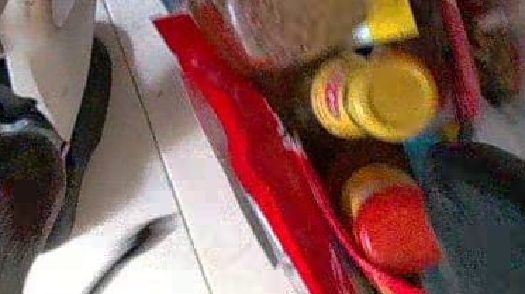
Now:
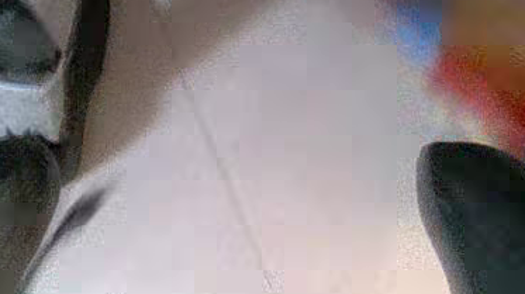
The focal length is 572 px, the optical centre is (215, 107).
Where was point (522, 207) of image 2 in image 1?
on the gripper
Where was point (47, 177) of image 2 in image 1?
on the gripper
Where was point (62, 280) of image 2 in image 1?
out of view
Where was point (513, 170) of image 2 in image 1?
on the gripper
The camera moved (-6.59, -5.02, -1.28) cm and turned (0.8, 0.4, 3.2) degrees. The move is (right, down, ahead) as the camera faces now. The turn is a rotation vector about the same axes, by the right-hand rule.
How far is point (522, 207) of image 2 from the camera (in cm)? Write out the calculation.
In image 1: it moves with the camera, so can't triangulate
Depth ≈ 7.3 cm
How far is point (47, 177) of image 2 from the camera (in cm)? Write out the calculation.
In image 1: it moves with the camera, so can't triangulate
Depth ≈ 9.8 cm
